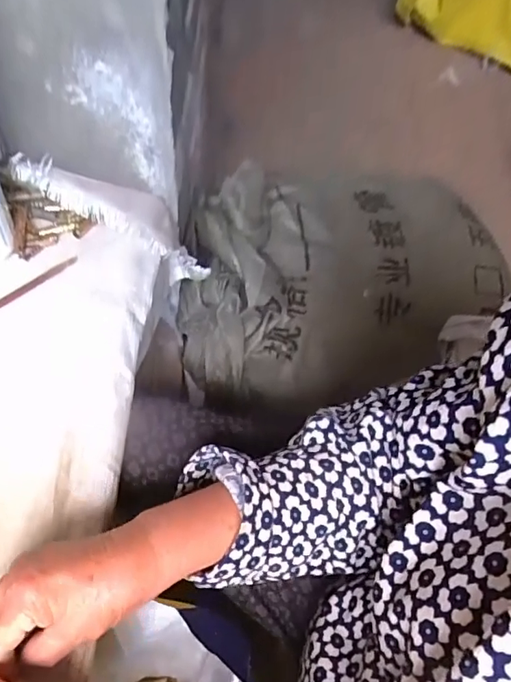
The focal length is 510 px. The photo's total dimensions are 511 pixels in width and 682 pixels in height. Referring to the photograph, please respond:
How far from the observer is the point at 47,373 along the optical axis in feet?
1.40

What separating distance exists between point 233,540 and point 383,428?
0.13m

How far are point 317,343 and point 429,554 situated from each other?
19.57 inches

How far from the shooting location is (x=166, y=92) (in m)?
0.52

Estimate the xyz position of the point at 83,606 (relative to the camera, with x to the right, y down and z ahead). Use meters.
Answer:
(-0.096, 0.148, 0.248)

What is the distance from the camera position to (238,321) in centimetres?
75.0

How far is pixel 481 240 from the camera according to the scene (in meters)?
0.95

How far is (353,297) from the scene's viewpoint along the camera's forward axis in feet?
2.71

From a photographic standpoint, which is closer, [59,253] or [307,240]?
[59,253]

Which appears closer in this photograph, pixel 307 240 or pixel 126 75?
pixel 126 75

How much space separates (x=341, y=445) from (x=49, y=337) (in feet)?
0.88

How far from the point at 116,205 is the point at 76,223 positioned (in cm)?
4.4

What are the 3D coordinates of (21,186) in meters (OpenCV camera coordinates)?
(-0.233, -0.143, 0.531)

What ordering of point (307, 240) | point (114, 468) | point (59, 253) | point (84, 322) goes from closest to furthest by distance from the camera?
point (114, 468)
point (84, 322)
point (59, 253)
point (307, 240)

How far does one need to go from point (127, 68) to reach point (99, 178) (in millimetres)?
113

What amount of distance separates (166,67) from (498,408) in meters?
0.40

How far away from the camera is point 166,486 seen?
0.40 m

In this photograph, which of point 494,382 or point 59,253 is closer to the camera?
point 494,382

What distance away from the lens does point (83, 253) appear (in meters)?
0.50

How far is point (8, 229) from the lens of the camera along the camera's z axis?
490 mm

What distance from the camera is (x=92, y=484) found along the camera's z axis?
1.186ft

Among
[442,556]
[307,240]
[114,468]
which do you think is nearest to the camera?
[442,556]

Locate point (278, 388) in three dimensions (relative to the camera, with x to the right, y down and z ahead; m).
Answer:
(0.028, 0.078, 0.748)
